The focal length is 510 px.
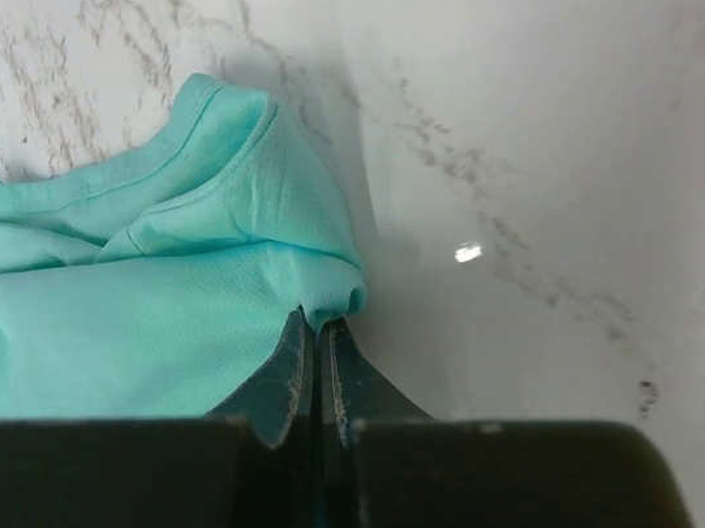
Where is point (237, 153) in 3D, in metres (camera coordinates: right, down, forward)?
(-0.031, -0.030, 0.137)

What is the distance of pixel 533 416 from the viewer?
0.13 metres

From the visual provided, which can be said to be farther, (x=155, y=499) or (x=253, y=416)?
(x=253, y=416)

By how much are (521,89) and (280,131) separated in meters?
0.06

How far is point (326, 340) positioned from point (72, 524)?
89 millimetres

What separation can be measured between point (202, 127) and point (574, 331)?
113 millimetres

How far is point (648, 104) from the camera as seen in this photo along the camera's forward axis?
0.10 metres

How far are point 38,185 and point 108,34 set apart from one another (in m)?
0.07

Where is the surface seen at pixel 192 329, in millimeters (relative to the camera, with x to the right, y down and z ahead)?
(-50, 20, 157)

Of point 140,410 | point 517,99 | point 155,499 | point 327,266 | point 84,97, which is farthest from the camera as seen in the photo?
point 84,97

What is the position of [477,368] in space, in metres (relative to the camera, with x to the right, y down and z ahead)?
(0.032, 0.027, 0.132)

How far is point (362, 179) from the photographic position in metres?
0.14

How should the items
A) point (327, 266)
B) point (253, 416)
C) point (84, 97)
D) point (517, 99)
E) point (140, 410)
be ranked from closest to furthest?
point (253, 416)
point (517, 99)
point (327, 266)
point (140, 410)
point (84, 97)

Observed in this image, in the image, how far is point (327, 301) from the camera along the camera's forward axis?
0.439 ft

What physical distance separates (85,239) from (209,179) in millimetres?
67

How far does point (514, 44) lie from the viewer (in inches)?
4.40

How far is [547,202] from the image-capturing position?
0.377ft

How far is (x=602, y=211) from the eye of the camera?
0.11 m

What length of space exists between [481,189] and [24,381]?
192 millimetres

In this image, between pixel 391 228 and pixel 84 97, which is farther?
pixel 84 97

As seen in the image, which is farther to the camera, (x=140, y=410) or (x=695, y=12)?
(x=140, y=410)

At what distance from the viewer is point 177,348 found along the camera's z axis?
0.16m

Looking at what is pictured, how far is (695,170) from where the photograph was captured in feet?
0.33
